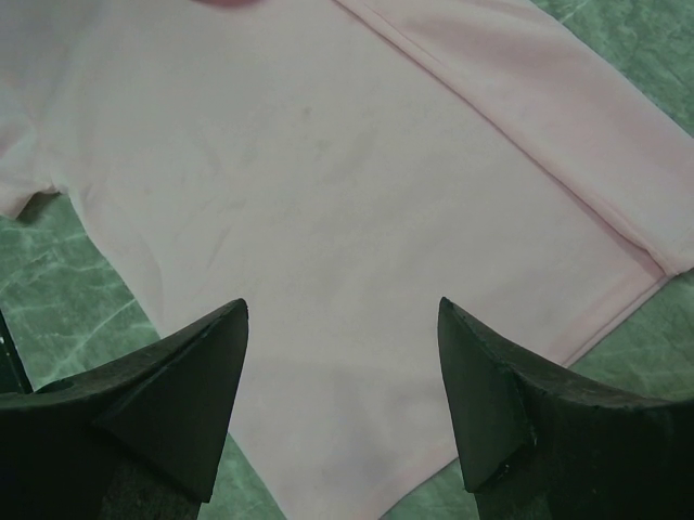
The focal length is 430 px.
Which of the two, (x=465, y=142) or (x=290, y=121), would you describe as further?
(x=290, y=121)

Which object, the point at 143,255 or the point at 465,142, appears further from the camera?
the point at 143,255

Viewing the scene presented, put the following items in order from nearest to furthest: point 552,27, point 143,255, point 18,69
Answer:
point 552,27, point 143,255, point 18,69

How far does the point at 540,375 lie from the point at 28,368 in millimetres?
416

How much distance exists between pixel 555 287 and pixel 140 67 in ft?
1.226

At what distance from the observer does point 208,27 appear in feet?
1.151

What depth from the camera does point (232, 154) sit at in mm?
337

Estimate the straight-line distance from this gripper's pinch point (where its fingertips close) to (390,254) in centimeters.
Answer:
16.4

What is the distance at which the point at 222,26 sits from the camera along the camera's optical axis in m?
0.349

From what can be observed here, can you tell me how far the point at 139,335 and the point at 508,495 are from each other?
1.072ft

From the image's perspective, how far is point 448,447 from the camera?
0.292 metres

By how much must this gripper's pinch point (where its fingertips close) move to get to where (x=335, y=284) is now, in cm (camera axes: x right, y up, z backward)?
(-0.9, -0.1, -16.5)

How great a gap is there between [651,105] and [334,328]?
269 mm

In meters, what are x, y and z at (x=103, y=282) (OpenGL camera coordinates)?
(-0.207, -0.020, -0.347)

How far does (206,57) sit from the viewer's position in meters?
0.349

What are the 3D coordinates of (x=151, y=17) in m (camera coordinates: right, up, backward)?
(-0.175, 0.206, -0.361)

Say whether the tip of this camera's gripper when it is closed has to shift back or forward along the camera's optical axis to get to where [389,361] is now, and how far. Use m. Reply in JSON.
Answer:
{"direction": "forward", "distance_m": 0.153}

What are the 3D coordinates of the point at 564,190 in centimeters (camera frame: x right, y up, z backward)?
(14.5, 4.7, -29.3)

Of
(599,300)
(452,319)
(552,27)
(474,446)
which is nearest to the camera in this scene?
(474,446)

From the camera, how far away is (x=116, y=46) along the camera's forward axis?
365 mm

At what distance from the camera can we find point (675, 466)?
0.137ft

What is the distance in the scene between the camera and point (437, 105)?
0.313m

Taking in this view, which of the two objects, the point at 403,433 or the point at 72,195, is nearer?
the point at 403,433

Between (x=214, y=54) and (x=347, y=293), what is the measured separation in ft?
0.737

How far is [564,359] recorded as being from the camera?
11.18 inches

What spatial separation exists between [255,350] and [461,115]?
23.1cm

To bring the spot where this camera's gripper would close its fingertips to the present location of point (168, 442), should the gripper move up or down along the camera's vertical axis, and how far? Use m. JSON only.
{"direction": "down", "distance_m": 0.020}
